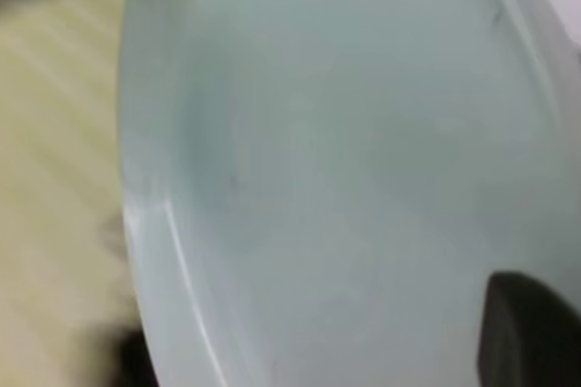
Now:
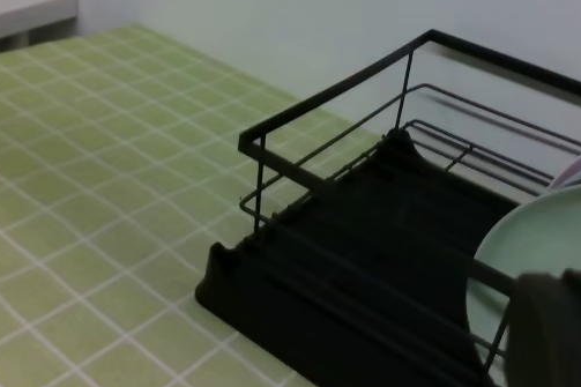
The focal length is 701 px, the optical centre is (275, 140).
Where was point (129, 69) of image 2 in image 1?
[112, 34]
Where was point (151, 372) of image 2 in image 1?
out of view
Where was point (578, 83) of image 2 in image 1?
out of view
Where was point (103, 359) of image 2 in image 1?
out of view
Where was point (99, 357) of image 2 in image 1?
out of view
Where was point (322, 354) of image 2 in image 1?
out of view
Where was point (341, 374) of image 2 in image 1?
out of view
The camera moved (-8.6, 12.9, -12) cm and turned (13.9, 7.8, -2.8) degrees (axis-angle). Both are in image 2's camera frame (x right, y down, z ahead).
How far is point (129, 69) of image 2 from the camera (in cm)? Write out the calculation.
In image 1: (112, 34)
Lens distortion: small
Corrected for the turn = (112, 34) rotated by (-13.9, -7.8, 2.8) degrees = (10, 194)
Shift in y = 194 − 69 = 125 px
Pixels from centre = 194 − 140 = 54 px
Depth = (focal length × move down − pixels from centre × move ahead) ÷ shift = (701 × 12.9 − 54 × (-12)) ÷ 125 = (9042.9 − (-648)) ÷ 125 = 9690.9 ÷ 125 = 77.5 cm
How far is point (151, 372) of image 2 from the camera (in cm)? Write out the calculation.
In image 1: out of view, so can't triangulate
Depth ≈ 42.2 cm
